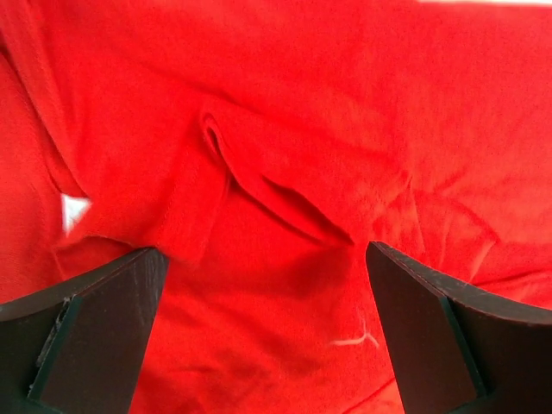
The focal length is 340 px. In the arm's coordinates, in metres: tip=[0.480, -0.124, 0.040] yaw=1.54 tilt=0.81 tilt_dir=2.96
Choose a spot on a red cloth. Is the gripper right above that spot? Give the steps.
Red cloth: pixel (252, 140)
Spot straight below the gripper: (262, 243)
Error right in the picture: about -0.004 m
Error up in the picture: about 0.048 m
Picture right, in the arm's axes = (cos(yaw), sin(yaw)) = (cos(1.54), sin(1.54)) = (0.031, 1.000)
Picture up, in the arm's axes = (-sin(yaw), cos(yaw)) = (-1.000, 0.031)
Move = error right * picture right + error up * picture up = -0.004 * (0.031, 1.000) + 0.048 * (-1.000, 0.031) = (-0.048, -0.003) m
New position = tip + move = (0.480, -0.124) + (-0.048, -0.003) = (0.432, -0.127) m
Length of the move = sqrt((-0.048)^2 + (-0.003)^2) = 0.048 m
Lined up (within 0.02 m)? 0.048 >= 0.02, so no
